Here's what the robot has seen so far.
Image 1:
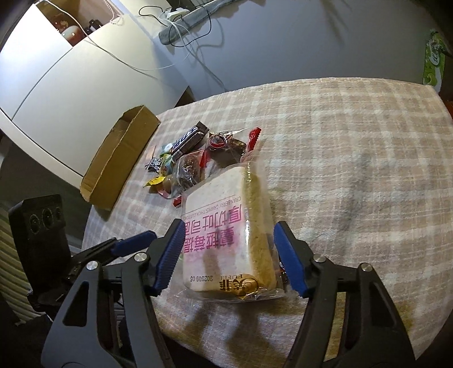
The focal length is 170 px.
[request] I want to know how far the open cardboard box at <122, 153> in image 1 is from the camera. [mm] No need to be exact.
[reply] 327 millimetres.
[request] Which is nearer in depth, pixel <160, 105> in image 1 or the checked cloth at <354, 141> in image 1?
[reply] The checked cloth at <354, 141> in image 1.
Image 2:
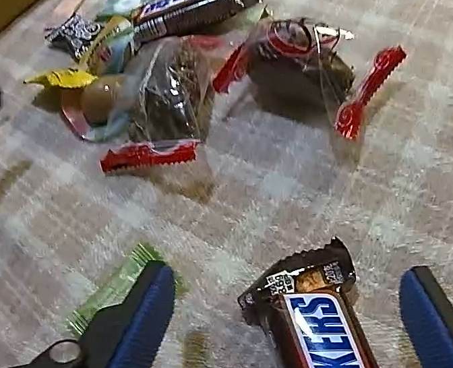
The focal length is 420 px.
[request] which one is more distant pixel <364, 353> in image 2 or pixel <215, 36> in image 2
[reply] Pixel <215, 36> in image 2.
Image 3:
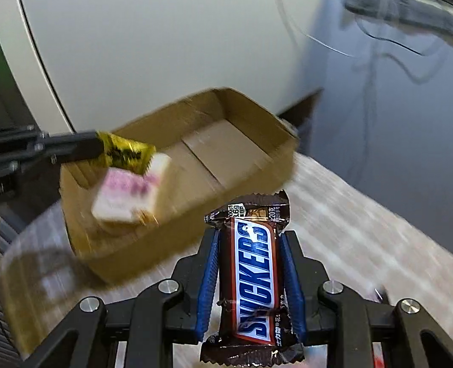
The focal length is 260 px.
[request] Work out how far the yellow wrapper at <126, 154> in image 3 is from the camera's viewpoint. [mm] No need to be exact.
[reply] 186 millimetres.
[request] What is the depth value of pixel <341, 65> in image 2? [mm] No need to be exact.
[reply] 166 millimetres.
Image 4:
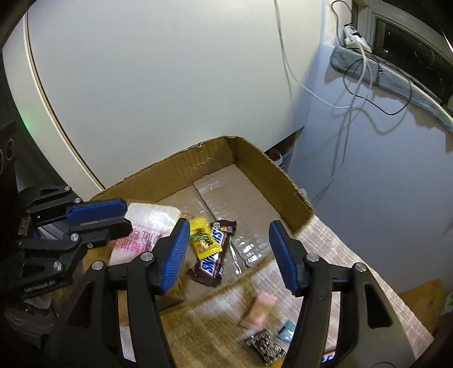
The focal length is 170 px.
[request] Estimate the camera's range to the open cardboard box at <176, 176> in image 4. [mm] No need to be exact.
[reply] 251 millimetres.
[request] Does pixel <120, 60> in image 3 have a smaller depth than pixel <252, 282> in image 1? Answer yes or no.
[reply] No.
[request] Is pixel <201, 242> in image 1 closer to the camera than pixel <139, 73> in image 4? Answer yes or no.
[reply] Yes.
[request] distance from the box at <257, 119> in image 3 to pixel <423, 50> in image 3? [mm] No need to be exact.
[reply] 443 millimetres.
